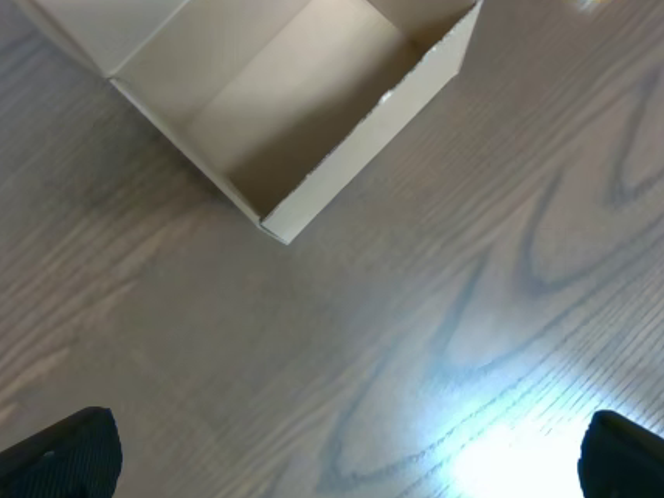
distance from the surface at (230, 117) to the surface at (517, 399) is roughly 31.3 cm
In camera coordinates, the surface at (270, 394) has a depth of 38.5 cm.
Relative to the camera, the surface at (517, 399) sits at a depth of 36.8 cm.
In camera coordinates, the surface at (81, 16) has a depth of 32.5 cm.
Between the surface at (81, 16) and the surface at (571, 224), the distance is 37.0 cm.
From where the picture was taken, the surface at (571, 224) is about 37.8 cm away.
